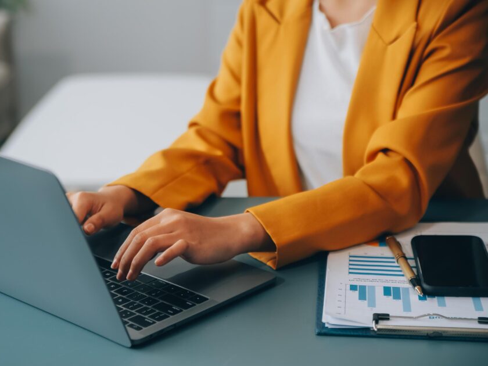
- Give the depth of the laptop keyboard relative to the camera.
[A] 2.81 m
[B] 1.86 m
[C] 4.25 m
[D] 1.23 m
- D
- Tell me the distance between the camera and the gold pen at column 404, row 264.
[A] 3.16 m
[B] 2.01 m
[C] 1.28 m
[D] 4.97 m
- C
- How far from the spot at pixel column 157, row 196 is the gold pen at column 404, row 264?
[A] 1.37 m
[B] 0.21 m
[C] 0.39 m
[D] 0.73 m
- C
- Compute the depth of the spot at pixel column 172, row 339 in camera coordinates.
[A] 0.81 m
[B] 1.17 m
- B
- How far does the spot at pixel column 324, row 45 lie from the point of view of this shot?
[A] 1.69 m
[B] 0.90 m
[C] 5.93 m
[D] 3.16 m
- A
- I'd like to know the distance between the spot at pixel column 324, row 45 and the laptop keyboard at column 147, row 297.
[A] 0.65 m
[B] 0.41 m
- A
